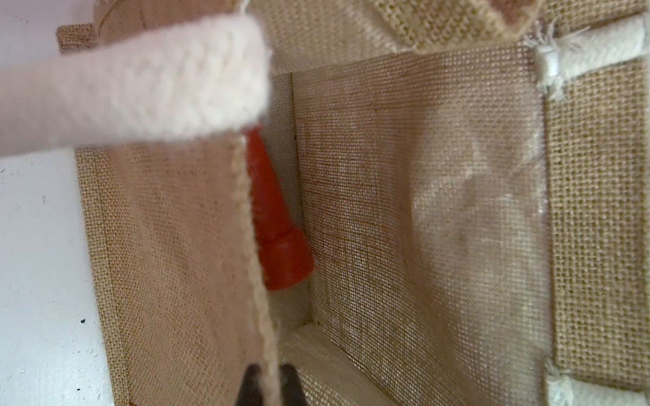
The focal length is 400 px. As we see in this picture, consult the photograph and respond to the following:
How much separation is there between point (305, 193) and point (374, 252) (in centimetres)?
7.3

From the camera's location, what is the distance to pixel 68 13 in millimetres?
248

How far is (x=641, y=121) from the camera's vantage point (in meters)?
0.154

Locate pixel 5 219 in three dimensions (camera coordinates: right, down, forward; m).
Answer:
(-0.212, 0.011, 0.241)

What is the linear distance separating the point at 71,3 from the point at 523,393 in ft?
1.096

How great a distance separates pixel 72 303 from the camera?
0.265m

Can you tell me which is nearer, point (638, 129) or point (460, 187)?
point (638, 129)

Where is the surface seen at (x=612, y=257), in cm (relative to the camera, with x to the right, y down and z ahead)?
(10.5, 1.8, 17.2)

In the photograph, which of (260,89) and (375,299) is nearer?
(260,89)

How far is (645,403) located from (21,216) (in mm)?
330

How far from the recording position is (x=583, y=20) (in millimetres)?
147

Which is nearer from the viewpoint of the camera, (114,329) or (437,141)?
(437,141)

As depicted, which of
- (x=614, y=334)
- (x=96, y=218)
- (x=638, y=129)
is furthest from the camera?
(x=96, y=218)

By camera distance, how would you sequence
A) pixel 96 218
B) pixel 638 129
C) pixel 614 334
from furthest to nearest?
pixel 96 218 → pixel 614 334 → pixel 638 129

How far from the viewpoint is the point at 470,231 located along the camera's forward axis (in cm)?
19.6

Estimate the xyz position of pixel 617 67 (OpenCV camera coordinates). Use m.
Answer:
(0.098, -0.044, 0.151)

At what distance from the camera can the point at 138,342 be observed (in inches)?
9.38

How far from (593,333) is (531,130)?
7.8cm

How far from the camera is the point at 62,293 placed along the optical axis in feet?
0.857

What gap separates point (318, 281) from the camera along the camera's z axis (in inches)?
11.72

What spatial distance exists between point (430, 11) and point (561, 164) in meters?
0.096

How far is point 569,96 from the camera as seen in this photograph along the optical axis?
0.163 meters

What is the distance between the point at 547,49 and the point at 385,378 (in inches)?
7.63
